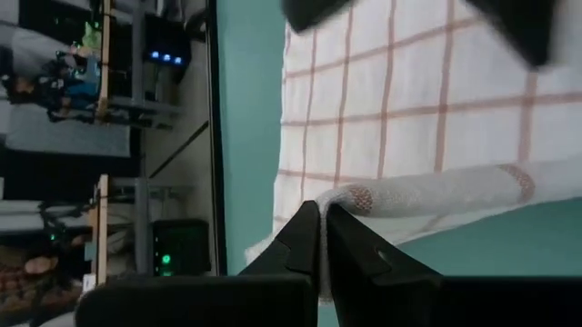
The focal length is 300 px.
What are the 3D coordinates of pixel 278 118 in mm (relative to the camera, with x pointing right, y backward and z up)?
(-21, -413, 67)

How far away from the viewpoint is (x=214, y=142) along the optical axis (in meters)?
0.563

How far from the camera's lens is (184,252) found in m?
2.845

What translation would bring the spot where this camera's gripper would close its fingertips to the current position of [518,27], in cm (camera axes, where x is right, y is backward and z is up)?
(8.4, -1.3, 7.7)

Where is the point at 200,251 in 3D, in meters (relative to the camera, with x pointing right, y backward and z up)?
(-0.923, -2.908, -0.841)

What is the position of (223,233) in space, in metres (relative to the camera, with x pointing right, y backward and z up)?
(-0.128, -0.533, -0.122)

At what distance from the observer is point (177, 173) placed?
11.459 feet

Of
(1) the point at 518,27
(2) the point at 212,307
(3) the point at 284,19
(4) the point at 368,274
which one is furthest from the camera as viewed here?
(3) the point at 284,19

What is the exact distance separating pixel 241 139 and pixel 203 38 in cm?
28.4

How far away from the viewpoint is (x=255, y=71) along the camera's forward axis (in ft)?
1.532

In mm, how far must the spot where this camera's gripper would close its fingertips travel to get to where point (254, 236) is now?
364

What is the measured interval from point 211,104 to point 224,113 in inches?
1.77

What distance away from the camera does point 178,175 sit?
3.491 metres

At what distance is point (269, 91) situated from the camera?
433 mm

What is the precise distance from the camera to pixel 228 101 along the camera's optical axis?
1.769 ft

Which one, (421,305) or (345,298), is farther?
(345,298)

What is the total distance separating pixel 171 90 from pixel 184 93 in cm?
46.2

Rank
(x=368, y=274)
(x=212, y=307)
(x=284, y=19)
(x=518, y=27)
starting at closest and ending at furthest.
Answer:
(x=212, y=307) → (x=368, y=274) → (x=518, y=27) → (x=284, y=19)

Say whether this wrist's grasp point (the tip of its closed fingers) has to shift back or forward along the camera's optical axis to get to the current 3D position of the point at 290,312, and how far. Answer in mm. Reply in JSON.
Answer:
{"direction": "back", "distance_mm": 73}

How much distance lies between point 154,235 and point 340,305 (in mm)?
3057

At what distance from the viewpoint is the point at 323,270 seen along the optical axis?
9.3 centimetres

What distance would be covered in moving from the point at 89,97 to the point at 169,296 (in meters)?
4.152

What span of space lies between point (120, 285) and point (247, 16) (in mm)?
537

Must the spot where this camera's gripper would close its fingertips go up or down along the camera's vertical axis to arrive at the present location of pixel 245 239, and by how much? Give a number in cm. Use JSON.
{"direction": "down", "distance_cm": 9.9}

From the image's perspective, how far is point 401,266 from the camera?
61 millimetres

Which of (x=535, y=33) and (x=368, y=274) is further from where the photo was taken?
(x=535, y=33)

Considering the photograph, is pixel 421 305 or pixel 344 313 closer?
pixel 421 305
